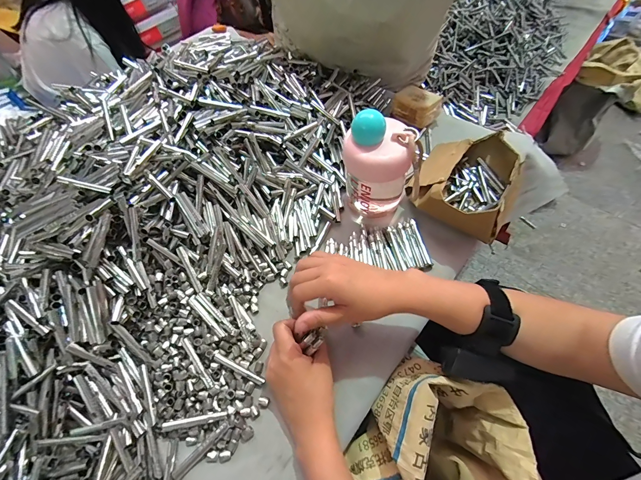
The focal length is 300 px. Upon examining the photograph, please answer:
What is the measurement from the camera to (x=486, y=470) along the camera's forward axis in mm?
360

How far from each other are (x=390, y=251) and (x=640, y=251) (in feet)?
4.41

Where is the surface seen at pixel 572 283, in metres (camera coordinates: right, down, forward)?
(0.913, 0.158, 1.084)

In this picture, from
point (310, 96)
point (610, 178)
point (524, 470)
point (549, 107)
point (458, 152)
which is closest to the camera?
point (524, 470)

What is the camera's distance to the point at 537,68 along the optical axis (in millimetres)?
1008

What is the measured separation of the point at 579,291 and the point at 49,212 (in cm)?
144.8

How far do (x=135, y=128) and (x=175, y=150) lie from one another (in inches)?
3.26

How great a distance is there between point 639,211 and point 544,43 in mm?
821

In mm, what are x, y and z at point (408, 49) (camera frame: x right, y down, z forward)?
(166, -362, 567)

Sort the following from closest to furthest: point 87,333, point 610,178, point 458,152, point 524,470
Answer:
point 524,470 < point 87,333 < point 458,152 < point 610,178

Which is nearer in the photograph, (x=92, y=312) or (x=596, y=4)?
(x=92, y=312)

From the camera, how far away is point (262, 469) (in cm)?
31.3

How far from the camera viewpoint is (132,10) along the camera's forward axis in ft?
5.72

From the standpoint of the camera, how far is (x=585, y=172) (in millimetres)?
1419

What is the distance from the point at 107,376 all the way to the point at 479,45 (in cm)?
118.6

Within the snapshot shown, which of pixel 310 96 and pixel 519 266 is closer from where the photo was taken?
pixel 310 96

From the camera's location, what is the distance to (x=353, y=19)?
1.609 ft

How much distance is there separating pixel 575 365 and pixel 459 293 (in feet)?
0.45

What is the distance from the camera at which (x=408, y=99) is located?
0.56m

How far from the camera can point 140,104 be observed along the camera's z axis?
46.3 cm

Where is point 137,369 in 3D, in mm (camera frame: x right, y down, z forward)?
(-214, 151, 349)

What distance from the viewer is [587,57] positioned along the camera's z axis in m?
1.35
